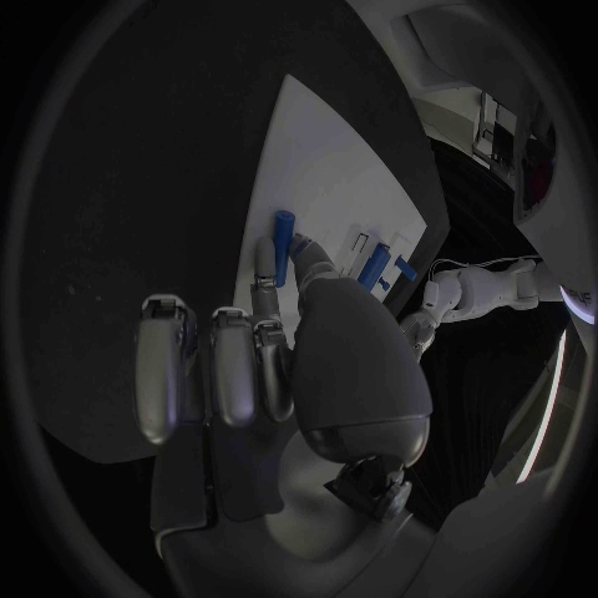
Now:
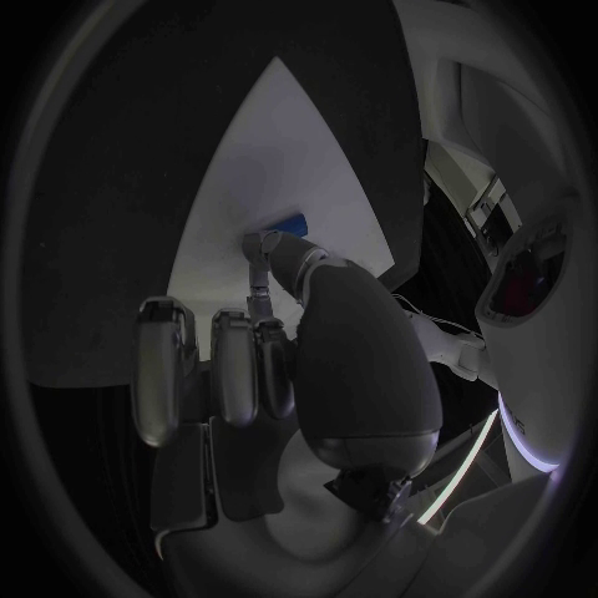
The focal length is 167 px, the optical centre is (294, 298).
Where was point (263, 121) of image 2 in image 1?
[292, 125]
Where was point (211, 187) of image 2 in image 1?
[262, 193]
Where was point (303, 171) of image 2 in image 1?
[331, 157]
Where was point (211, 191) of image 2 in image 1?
[263, 197]
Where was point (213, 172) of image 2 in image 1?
[262, 179]
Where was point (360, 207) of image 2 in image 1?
[382, 175]
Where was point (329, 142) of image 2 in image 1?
[343, 126]
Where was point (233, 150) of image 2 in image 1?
[275, 155]
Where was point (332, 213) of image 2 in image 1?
[362, 189]
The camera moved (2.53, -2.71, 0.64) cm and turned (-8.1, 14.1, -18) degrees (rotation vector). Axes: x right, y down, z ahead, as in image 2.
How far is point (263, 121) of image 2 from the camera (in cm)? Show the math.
Same point in image 1: (292, 125)
Lens distortion: too large to triangulate
Depth by eye ~ 6.8 cm
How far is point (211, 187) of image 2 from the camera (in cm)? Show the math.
Same point in image 1: (262, 193)
Lens distortion: too large to triangulate
Depth by eye ~ 8.5 cm
